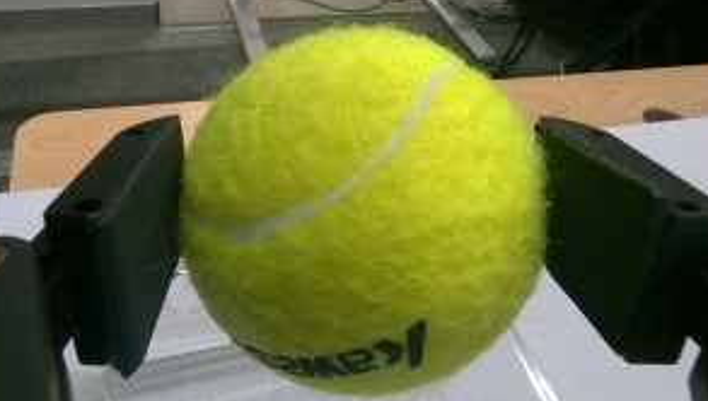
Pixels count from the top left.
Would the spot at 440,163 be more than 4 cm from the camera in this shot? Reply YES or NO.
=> YES
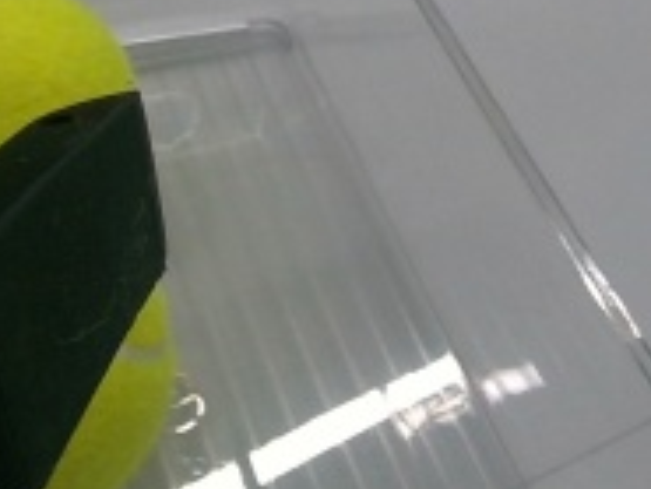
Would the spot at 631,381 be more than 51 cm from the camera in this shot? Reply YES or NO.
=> NO
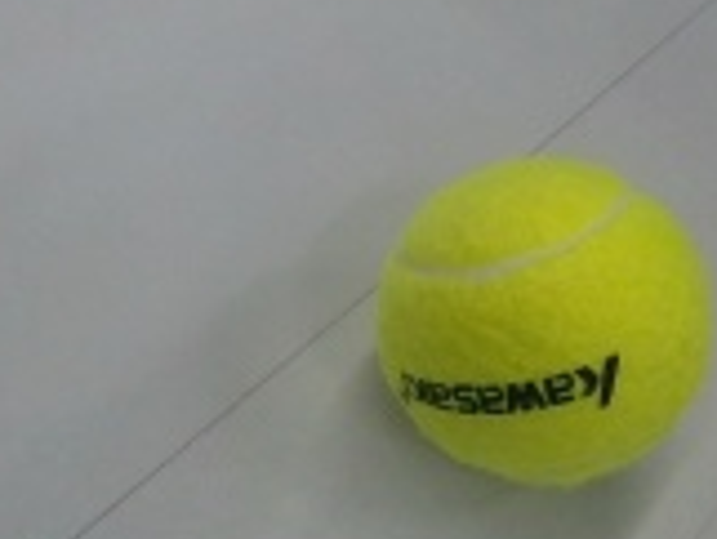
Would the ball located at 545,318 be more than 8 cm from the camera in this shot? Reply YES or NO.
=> YES
